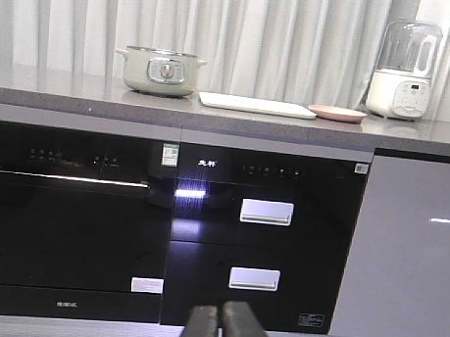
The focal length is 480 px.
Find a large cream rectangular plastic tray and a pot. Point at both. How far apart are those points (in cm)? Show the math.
Large cream rectangular plastic tray: pixel (215, 100), depth: about 158.7 cm
Pot: pixel (154, 71), depth: about 151.9 cm
Offset in the image plane: about 20.4 cm
Depth offset = 158.7 - 151.9 = 6.8 cm
Total distance = sqrt(offset in the image plane^2 + depth offset^2) = sqrt(20.4^2 + 6.8^2) = 21.5 cm
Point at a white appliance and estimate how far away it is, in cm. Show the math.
Position in the image: (398, 93)
Opposite edges: (376, 64), (432, 74)
Size in the image = sqrt((432 - 376)^2 + (74 - 64)^2) = 57 px
Real size: about 21.9 cm
Depth = focal length * real size / size in the image = 480 * 21.9 / 57 = 184.4 cm
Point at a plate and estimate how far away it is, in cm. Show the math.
Position in the image: (343, 115)
Opposite edges: (308, 109), (362, 118)
Size in the image = sqrt((362 - 308)^2 + (118 - 109)^2) = 55 px
Real size: about 18.0 cm
Depth = focal length * real size / size in the image = 480 * 18.0 / 55 = 157.1 cm
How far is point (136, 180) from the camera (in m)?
1.431
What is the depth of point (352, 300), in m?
1.667
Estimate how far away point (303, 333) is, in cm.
170.1
